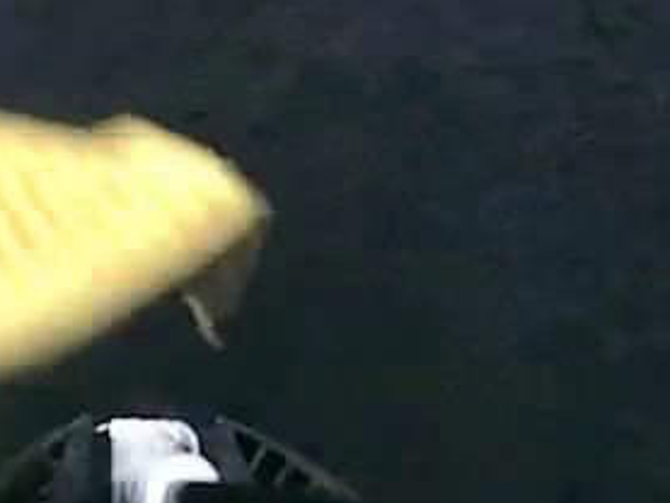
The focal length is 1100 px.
(1) How far from the camera would you say pixel [76, 122] is? Answer in a sentence.
Solution: I'd say 19.1 cm.
(2) Tell me the distance between the camera and pixel [468, 250]. Answer in a sentence.
Solution: Pixel [468, 250] sits about 20.2 cm away.
(3) Is pixel [42, 51] less than 40 cm from the camera?
Solution: yes
(4) Camera-to-pixel [78, 192] range? Answer in a sentence.
Solution: It's 8.4 cm away.
(5) How far back from the lens is pixel [475, 90]? Answer in a sentence.
Solution: It's roughly 20.8 cm from the lens.
